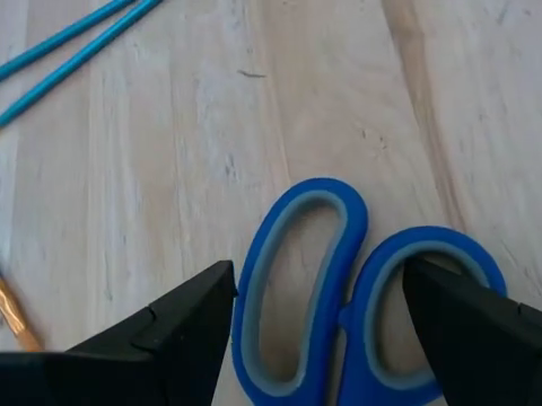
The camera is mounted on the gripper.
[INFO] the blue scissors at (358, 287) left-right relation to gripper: right
